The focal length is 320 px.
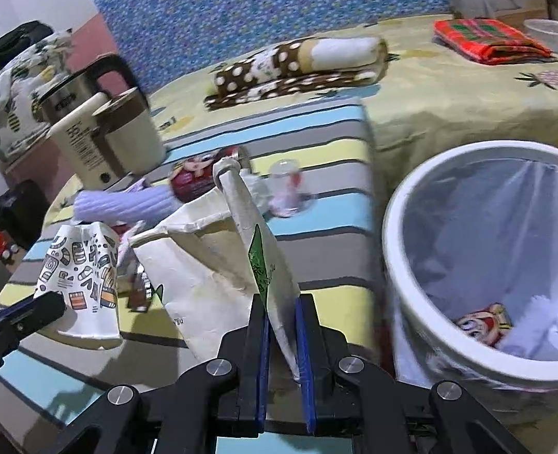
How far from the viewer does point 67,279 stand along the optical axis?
17.6 cm

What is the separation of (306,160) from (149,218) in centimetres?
18.5

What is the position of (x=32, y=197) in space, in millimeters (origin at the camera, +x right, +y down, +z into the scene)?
(-1004, -119, 1011)

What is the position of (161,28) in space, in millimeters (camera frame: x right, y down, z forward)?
(-582, -987, 1287)

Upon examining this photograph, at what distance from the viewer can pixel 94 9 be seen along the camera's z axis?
47.22 inches

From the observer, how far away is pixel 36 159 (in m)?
1.042

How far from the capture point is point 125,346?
233 mm

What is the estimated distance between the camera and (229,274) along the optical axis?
4.96 inches

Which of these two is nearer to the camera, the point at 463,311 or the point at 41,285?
the point at 41,285

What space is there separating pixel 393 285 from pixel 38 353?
14.11 inches

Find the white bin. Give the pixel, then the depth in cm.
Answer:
[394, 244], 21.6 cm

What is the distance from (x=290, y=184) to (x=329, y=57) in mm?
561

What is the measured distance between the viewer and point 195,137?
0.539 m

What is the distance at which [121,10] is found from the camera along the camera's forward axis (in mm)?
1211

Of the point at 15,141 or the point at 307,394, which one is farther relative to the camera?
the point at 15,141

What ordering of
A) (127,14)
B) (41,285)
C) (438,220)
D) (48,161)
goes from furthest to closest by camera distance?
(127,14)
(48,161)
(438,220)
(41,285)

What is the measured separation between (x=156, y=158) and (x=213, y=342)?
0.455 metres

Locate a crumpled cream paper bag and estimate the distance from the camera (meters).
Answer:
(202, 265), 0.127 meters

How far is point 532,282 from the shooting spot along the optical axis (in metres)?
0.268
